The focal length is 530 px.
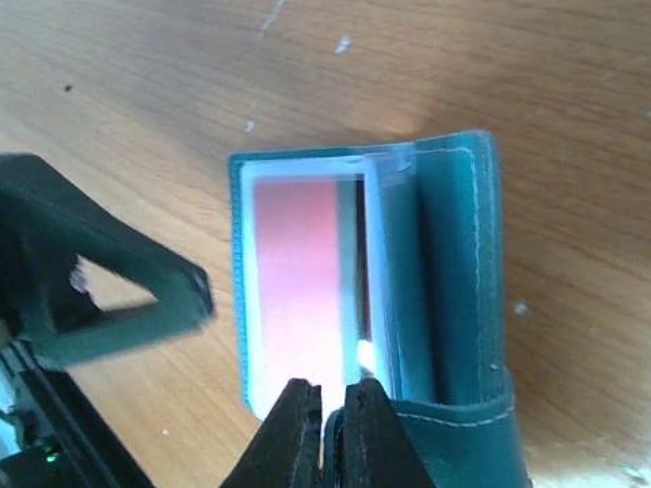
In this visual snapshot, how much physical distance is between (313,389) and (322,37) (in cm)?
13.1

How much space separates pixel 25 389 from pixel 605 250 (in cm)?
42.0

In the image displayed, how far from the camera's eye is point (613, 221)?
0.407 ft

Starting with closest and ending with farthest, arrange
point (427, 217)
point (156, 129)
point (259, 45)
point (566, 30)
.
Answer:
point (566, 30)
point (427, 217)
point (259, 45)
point (156, 129)

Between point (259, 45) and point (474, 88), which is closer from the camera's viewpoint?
point (474, 88)

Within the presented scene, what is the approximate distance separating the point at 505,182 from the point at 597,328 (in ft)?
0.14

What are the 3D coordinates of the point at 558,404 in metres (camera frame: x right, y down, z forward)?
(0.061, 0.042, 0.140)

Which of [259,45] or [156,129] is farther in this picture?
[156,129]

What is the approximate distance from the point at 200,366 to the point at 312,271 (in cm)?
10.6

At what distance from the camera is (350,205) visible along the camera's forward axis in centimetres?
16.8

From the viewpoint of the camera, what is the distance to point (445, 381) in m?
0.14

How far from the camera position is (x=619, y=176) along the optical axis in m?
0.12

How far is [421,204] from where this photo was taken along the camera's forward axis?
149 millimetres

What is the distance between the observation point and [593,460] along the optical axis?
13.5 centimetres

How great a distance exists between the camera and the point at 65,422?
1.232 ft

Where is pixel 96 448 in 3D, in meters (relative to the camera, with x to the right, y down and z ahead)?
(-0.146, 0.131, 0.345)

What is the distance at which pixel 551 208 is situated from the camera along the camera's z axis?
13.3 cm
